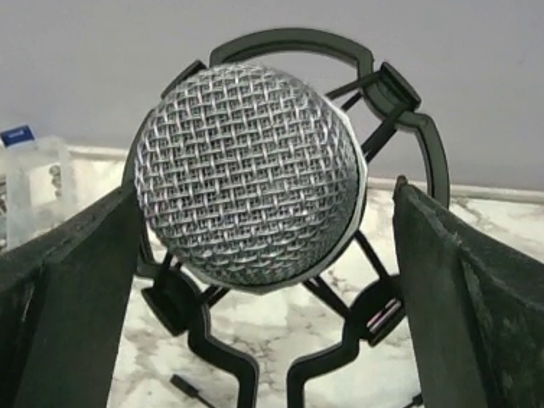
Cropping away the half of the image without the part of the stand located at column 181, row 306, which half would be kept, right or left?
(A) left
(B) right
A
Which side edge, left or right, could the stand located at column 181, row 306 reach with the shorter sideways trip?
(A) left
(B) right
A
